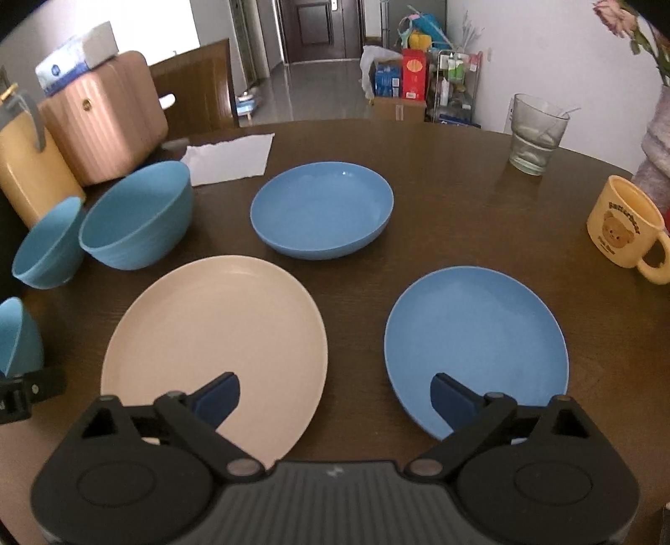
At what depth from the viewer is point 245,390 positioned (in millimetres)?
222

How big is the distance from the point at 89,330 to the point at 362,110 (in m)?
2.714

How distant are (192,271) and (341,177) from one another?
19.3 centimetres

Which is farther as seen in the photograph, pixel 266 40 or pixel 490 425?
pixel 266 40

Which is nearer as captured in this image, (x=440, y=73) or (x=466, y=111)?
(x=440, y=73)

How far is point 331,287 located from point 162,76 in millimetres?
730

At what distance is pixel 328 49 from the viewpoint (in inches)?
134.84

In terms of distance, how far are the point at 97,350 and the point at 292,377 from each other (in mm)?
228

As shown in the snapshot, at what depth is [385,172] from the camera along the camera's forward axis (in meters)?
0.377

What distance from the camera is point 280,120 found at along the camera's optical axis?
91.14 inches

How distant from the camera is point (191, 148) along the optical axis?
468 millimetres

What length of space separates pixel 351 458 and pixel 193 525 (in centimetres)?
17.8

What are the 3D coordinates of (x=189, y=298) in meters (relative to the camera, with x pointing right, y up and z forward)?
(-0.134, 0.004, 0.264)

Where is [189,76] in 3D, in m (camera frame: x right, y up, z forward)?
(-0.347, 0.540, 0.535)

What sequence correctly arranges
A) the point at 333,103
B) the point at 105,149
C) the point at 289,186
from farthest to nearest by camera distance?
the point at 333,103
the point at 105,149
the point at 289,186

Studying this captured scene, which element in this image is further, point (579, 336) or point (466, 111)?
point (466, 111)

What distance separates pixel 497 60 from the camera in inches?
41.92

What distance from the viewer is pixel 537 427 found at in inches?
2.51

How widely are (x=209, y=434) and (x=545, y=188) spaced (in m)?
0.485

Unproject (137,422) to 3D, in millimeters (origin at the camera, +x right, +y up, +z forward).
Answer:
(-58, -35, 72)

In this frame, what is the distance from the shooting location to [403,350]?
0.222 m

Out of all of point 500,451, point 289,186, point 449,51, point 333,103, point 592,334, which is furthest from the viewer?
point 333,103

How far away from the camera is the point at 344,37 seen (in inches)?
127.55
